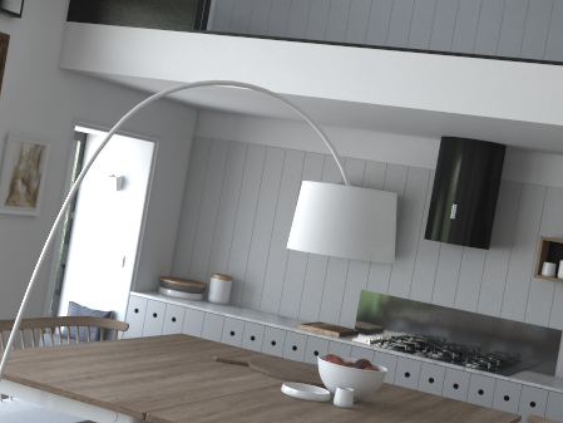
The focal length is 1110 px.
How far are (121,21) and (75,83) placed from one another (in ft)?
1.91

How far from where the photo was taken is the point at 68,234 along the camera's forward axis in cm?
808

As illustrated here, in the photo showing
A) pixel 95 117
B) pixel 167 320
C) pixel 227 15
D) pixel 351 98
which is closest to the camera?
pixel 351 98

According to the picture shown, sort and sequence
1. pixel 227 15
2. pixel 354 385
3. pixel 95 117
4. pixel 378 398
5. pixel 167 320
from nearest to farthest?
pixel 354 385, pixel 378 398, pixel 227 15, pixel 95 117, pixel 167 320

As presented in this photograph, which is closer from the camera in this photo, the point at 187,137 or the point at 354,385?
the point at 354,385

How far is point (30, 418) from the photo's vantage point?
15.7 feet

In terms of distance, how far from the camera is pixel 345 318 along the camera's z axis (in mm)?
7859

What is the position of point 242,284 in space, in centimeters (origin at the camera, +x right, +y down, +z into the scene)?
(-29, 53, 817)

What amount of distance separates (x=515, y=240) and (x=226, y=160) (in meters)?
2.18

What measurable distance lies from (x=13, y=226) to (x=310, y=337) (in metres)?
2.11

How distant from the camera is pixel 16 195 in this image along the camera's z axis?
253 inches

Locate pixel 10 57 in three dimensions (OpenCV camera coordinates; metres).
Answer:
(-1.55, -0.88, 6.19)

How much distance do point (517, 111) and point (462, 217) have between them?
1678 millimetres

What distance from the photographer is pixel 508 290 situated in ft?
24.4

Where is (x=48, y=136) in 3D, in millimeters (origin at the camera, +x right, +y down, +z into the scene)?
(-1424, -459, 6650)

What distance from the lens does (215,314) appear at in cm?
761

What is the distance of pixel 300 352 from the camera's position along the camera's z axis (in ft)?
24.2

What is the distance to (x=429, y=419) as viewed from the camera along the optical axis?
4.91 m

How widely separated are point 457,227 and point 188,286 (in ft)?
6.54

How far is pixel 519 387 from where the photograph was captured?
6.83 metres

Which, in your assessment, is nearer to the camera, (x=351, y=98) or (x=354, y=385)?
(x=354, y=385)

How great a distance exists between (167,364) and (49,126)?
85.6 inches
